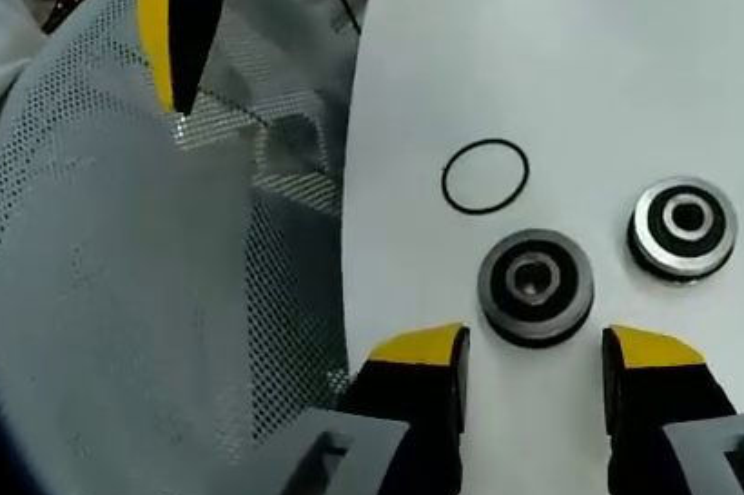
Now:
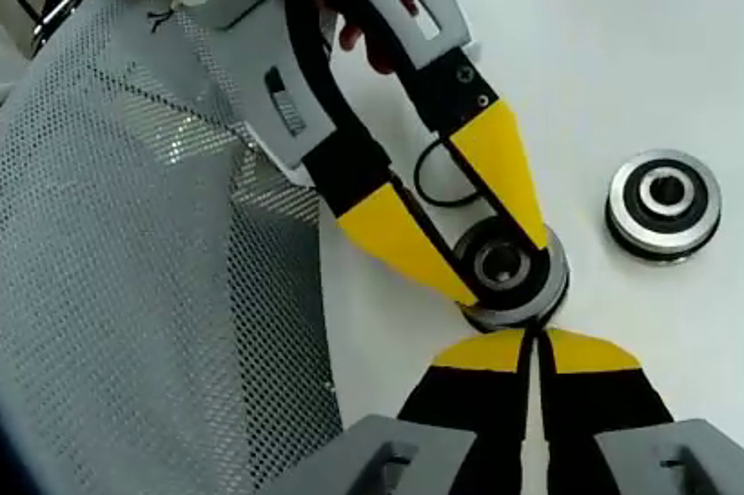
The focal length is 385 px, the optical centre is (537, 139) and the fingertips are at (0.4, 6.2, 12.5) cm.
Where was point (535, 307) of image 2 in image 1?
[563, 320]
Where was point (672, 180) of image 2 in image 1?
[693, 207]
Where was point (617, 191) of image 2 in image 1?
[641, 214]
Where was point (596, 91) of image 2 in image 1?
[621, 113]
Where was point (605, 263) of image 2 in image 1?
[626, 282]
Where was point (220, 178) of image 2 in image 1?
[241, 164]
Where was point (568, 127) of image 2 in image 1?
[594, 147]
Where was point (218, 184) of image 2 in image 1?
[239, 170]
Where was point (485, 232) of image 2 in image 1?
[518, 245]
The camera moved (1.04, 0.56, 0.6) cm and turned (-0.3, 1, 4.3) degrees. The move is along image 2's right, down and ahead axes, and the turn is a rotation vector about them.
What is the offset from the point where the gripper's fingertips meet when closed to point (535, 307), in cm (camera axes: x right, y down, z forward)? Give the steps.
Match in image 1: (563, 320)
Lens distortion: too large to triangulate
Estimated depth ≈ 11.5 cm
Right of the camera ≈ 0.0 cm
Down from the camera ≈ 5.4 cm
From the fingertips = (right, down, depth) - fingertips = (0.0, 5.4, 11.5) - (0.4, 6.2, 12.5) = (-0.4, -0.8, -1.0) cm
Would the fingertips close on that exact spot? yes
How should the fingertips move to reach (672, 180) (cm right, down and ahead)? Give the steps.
Match in image 1: (693, 207)
Lens distortion: too large to triangulate
Estimated depth ≈ 13.1 cm
Right of the camera ≈ 4.8 cm
Down from the camera ≈ 1.4 cm
From the fingertips = (right, down, depth) - fingertips = (4.8, 1.4, 13.1) - (0.4, 6.2, 12.5) = (4.4, -4.8, 0.6) cm
Would the fingertips close on that exact spot? no
